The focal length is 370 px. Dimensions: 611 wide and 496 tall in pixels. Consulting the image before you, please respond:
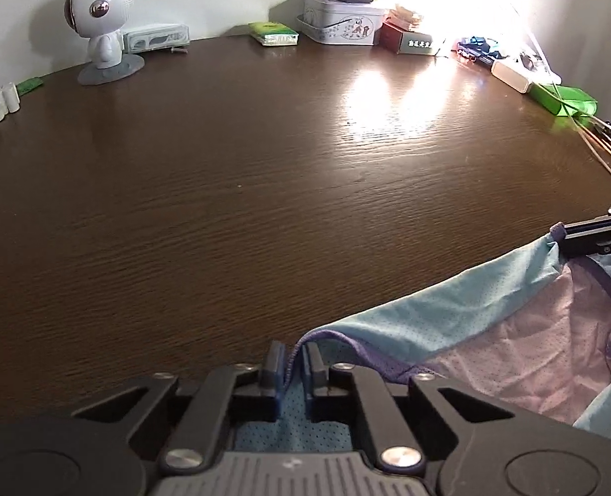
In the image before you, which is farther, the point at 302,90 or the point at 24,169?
the point at 302,90

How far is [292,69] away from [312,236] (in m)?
0.256

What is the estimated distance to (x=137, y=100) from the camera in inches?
12.58

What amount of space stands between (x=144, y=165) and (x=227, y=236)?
3.87 inches

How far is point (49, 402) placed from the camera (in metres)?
0.136

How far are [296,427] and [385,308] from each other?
75 millimetres

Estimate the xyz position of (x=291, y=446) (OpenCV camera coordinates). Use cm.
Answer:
(-0.5, 8.5, 14.3)

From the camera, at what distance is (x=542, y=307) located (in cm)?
19.9

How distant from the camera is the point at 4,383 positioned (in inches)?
5.37

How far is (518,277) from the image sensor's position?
0.208 metres

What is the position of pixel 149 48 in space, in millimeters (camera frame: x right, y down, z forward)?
(-195, -255, 395)

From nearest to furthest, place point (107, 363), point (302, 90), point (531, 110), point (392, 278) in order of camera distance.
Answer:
point (107, 363)
point (392, 278)
point (302, 90)
point (531, 110)

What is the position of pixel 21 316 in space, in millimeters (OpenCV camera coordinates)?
(-160, 38, 163)

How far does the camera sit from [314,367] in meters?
0.113

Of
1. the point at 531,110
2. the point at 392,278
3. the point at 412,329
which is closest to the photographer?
the point at 412,329

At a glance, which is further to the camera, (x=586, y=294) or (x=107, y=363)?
(x=586, y=294)

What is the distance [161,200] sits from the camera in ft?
0.757

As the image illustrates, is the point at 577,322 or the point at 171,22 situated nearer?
the point at 577,322

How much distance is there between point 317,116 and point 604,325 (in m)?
0.290

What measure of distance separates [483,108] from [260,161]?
0.294 m

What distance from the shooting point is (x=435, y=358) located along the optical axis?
0.568ft

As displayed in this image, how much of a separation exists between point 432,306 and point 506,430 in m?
0.129

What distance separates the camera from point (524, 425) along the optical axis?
0.210ft
